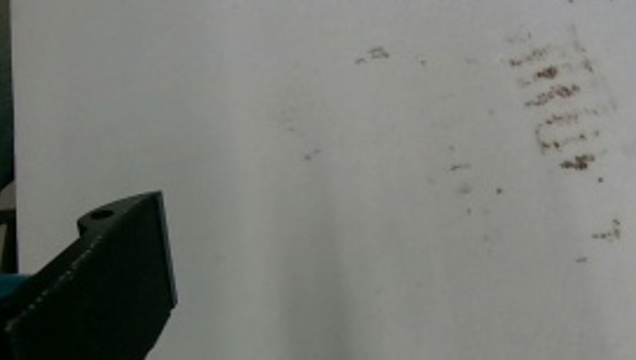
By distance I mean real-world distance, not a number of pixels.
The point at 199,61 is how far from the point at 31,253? 11 centimeters.
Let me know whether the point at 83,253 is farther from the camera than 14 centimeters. No.
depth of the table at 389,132 23 centimeters.
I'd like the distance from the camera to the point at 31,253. 21 centimeters.
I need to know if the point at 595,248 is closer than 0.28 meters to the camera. Yes.
